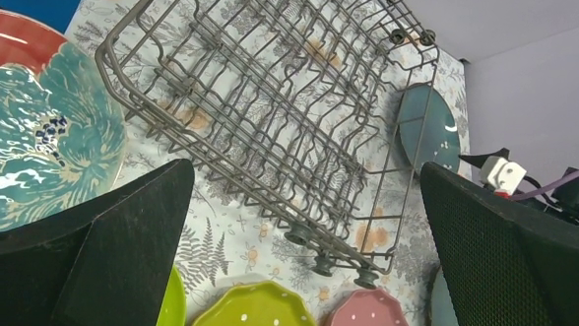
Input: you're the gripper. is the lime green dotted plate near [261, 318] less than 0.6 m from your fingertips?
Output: Yes.
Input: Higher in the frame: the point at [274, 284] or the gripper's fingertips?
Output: The gripper's fingertips.
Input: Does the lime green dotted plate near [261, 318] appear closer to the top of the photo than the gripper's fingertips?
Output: No.
